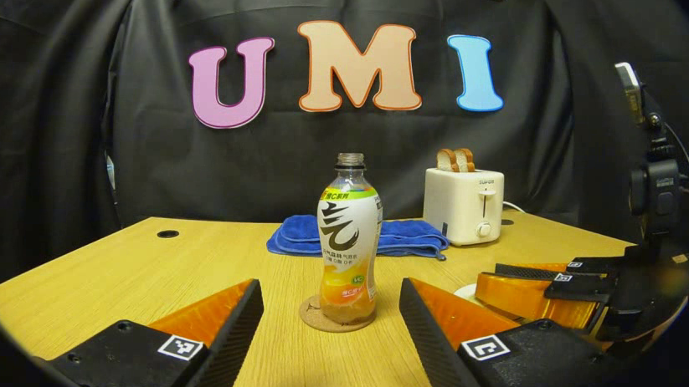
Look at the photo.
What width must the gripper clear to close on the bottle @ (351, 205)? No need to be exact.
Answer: 5 centimeters
